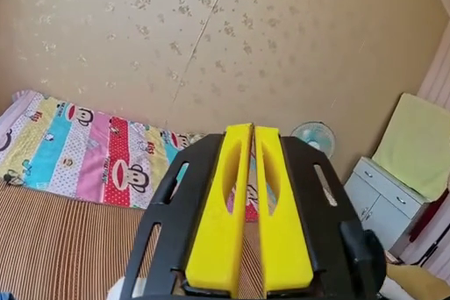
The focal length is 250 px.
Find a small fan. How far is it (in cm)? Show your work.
Location: (315, 133)
Opposite edges: (300, 125), (334, 146)
Span in pixels = sqrt((334 - 300)^2 + (146 - 125)^2) = 40 px
Physical span ≈ 35.8 cm
Depth = focal length * physical span / span in pixels = 250 * 35.8 / 40 = 223.8 cm
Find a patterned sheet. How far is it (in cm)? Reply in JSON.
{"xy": [43, 142], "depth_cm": 101.1}
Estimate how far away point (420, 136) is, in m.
2.624
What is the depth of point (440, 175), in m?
2.298
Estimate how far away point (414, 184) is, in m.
2.517
